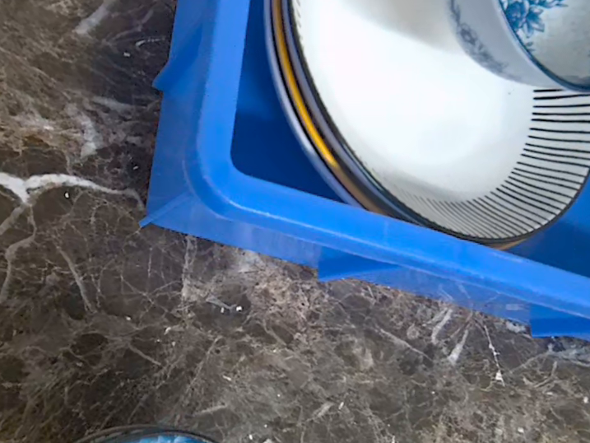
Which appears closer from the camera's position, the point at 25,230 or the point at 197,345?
the point at 25,230

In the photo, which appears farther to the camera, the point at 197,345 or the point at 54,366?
the point at 197,345

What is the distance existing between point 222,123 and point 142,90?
0.112 m

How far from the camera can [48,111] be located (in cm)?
24.2

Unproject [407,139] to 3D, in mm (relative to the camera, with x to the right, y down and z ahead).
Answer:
(53, -39, 313)

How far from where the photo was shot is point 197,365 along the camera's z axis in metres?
0.263

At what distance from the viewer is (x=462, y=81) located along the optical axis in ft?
1.138

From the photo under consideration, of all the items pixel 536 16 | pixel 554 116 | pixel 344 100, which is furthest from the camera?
pixel 554 116

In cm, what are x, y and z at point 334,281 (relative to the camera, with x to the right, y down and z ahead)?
(1.8, 3.1, 31.9)

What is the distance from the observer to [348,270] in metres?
0.271

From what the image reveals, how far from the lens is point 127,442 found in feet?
0.617

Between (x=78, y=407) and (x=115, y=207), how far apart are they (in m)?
0.087

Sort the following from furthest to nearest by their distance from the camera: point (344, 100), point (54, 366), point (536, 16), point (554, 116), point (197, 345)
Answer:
point (554, 116) > point (536, 16) > point (344, 100) > point (197, 345) > point (54, 366)

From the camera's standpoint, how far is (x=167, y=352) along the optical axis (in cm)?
25.6

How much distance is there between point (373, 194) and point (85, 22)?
0.158m

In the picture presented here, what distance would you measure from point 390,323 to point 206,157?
0.631 ft

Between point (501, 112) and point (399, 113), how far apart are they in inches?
2.92

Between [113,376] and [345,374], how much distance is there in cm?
12.8

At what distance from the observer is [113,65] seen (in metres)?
0.265

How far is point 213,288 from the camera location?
275 mm

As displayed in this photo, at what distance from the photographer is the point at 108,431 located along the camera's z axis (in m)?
0.215

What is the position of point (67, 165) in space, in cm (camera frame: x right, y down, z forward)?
(-10.6, -2.5, 24.3)
